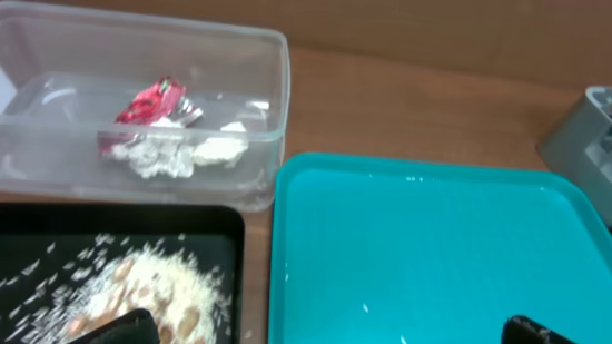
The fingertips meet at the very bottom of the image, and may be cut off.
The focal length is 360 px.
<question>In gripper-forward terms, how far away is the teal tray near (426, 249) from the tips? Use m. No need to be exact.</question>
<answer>0.27 m along the approach axis.</answer>
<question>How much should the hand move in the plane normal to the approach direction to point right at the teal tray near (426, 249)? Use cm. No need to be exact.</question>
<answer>The gripper should go 11 cm to the right and 15 cm down.</answer>
